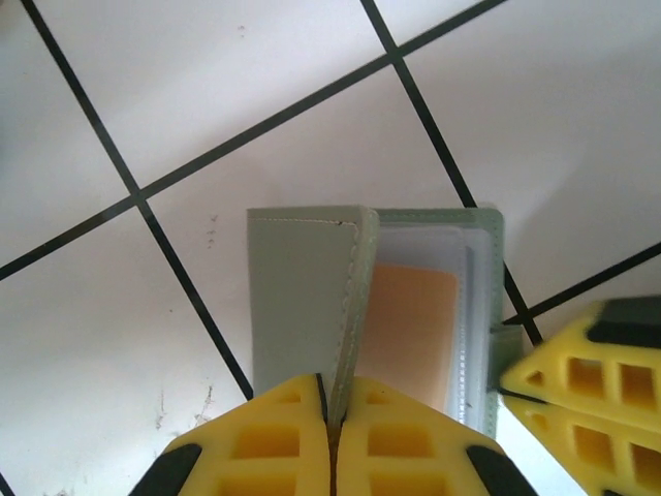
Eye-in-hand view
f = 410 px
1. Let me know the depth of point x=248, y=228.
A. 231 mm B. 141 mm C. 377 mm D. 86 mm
B. 141 mm
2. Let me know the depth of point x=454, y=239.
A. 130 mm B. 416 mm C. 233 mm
A. 130 mm
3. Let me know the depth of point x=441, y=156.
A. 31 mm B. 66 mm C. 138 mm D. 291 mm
C. 138 mm
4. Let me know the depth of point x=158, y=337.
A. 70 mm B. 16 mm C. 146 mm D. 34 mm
C. 146 mm
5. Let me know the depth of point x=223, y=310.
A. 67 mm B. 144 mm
B. 144 mm
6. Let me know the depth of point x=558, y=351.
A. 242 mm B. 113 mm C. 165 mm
B. 113 mm
